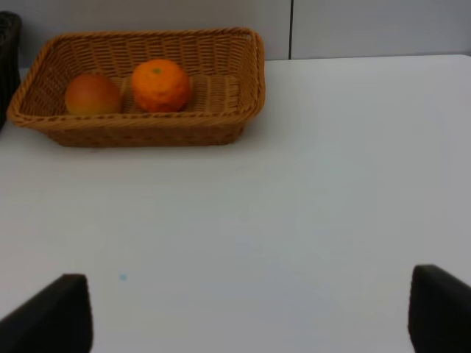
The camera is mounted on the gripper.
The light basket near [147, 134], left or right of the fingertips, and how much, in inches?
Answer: For the light basket near [147, 134]: 3.8 inches to the left.
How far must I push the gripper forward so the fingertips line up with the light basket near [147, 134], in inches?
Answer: Roughly 16.4 inches ahead of the tips.
